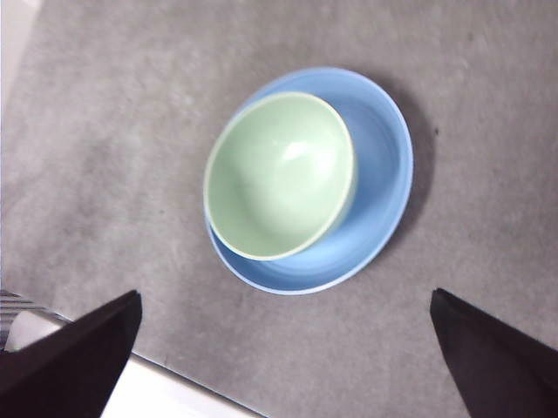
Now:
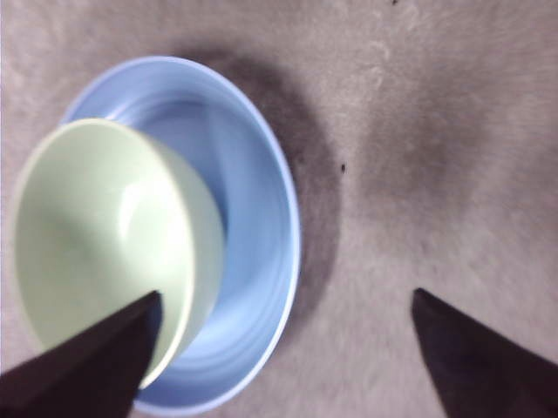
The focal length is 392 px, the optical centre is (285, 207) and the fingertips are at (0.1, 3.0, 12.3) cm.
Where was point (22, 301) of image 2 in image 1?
[210, 213]
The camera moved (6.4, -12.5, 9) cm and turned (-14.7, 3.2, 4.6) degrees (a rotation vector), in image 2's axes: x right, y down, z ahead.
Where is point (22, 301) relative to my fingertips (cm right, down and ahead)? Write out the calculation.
In image 1: (210, 213)
Lens distortion: small
Without the rotation = (210, 213) rotated by (14.7, -3.2, -4.6) degrees = (181, 117)
Parallax in y = 117 - 301 = -184 px
Pixels from centre = 117 - 207 = -90 px
Depth = (focal length * move down - pixels from centre * move ahead) / parallax = (392 * (-12.5) - (-90) * 9) / (-184) = (-4900 - (-810)) / (-184) = -4090 / (-184) = 22.2 cm
Right of the camera = (x - centre x) * depth / focal length = (22 - 285) * 22.2 / 392 = -14.9 cm
Down from the camera = (y - centre y) * depth / focal length = (301 - 207) * 22.2 / 392 = 5.3 cm
Offset = (right, down, depth) - fingertips = (-14.9, 5.3, 22.2) - (0.1, 3.0, 12.3) = (-15.0, 2.3, 9.9) cm
Would closing now pinch that exact spot? no
